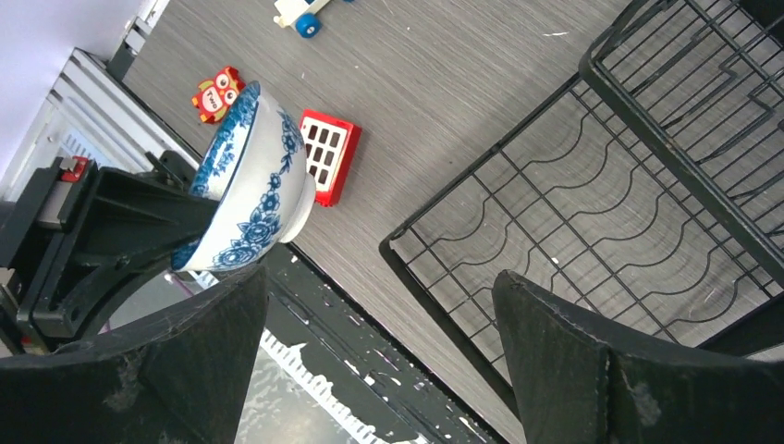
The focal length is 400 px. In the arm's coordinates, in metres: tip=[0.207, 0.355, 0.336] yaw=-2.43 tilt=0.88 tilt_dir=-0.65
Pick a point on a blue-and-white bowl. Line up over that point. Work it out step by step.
Blue-and-white bowl: at (268, 198)
Going straight down, the gripper lands at: (451, 238)
Error right in the picture ≈ -0.067 m
Error up in the picture ≈ 0.031 m
Picture right, in the arm's axes = (cos(yaw), sin(yaw)) = (cos(-2.43), sin(-2.43)) = (-0.757, -0.653)
Picture up, in the arm's axes = (-sin(yaw), cos(yaw)) = (0.653, -0.757)
Move = error right × picture right + error up × picture up = -0.067 × (-0.757, -0.653) + 0.031 × (0.653, -0.757) = (0.071, 0.020) m
Goal = tip + move = (0.207, 0.355) + (0.071, 0.020) = (0.278, 0.375) m
Length of the move = √(0.071² + 0.020²) = 0.074 m
Lined up already (within 0.02 m)? 0.074 ≥ 0.02, so no
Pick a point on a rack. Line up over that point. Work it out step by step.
Rack: at (618, 201)
Going straight down, the gripper lands at: (451, 238)
Error right in the picture ≈ 0.169 m
Error up in the picture ≈ 0.041 m
Picture right, in the arm's axes = (cos(yaw), sin(yaw)) = (cos(-2.43), sin(-2.43)) = (-0.757, -0.653)
Picture up, in the arm's axes = (-sin(yaw), cos(yaw)) = (0.653, -0.757)
Move = error right × picture right + error up × picture up = 0.169 × (-0.757, -0.653) + 0.041 × (0.653, -0.757) = (-0.101, -0.141) m
Goal = tip + move = (0.207, 0.355) + (-0.101, -0.141) = (0.106, 0.214) m
Length of the move = √((-0.101)² + (-0.141)²) = 0.173 m
Lined up already (within 0.02 m)? 0.173 ≥ 0.02, so no
